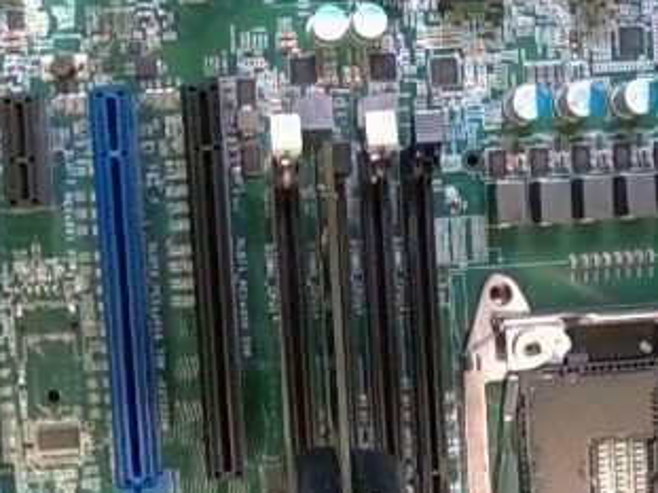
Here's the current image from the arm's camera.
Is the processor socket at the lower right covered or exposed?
The processor socket is exposed.
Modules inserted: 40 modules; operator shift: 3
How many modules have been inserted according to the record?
40 modules
Distance, the point at (333, 299) to the open processor socket at (618, 460)?
81 millimeters
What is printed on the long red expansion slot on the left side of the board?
The long slot there is blue, not red.
So is the surface at (3, 445) further from the camera than 100 millimeters, would you say? Answer yes or no.
yes
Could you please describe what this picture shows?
The picture shows a close-up of a green computer circuit board with expansion slots, memory slots, and part of a metal-framed processor socket, with dark gripper tips at the bottom edge.
